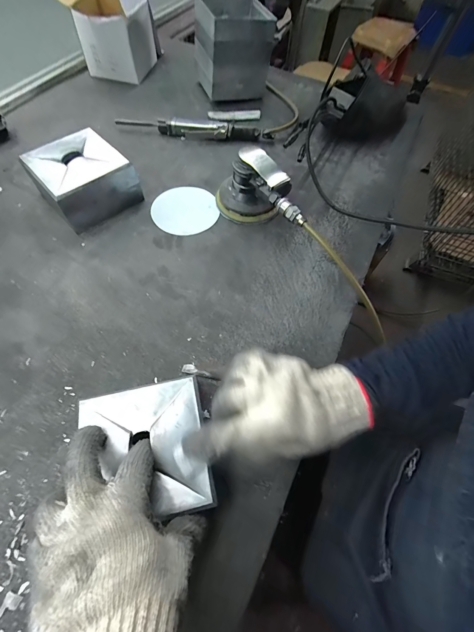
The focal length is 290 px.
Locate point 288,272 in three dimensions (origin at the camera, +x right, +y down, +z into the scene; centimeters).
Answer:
(8.0, -6.7, 44.0)

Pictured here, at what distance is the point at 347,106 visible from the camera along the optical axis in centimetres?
58.4

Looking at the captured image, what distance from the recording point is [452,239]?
46.02 inches

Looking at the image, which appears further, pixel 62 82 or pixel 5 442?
pixel 62 82

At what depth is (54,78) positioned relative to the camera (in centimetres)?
71.1

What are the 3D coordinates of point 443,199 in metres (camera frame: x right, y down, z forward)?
(1.048, -0.593, 1.451)

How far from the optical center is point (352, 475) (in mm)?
369

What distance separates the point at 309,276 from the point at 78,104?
2.238ft

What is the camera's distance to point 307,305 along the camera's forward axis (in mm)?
414

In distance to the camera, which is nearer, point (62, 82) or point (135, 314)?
point (135, 314)

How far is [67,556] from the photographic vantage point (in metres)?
0.196

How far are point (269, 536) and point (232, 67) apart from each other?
31.90 inches

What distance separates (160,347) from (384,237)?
1.128 meters

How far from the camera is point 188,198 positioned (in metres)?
0.512

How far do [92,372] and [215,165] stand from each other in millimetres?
438

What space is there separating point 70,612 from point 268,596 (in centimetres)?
90.3

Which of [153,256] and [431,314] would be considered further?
[431,314]

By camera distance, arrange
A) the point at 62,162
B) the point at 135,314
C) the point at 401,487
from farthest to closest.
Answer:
the point at 62,162 > the point at 135,314 > the point at 401,487

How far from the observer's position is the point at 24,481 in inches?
11.93

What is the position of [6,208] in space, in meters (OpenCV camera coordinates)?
(-0.397, -0.185, 0.492)

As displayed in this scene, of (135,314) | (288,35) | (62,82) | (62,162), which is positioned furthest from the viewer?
(288,35)

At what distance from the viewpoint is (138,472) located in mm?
246

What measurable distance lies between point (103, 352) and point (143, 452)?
6.16 inches
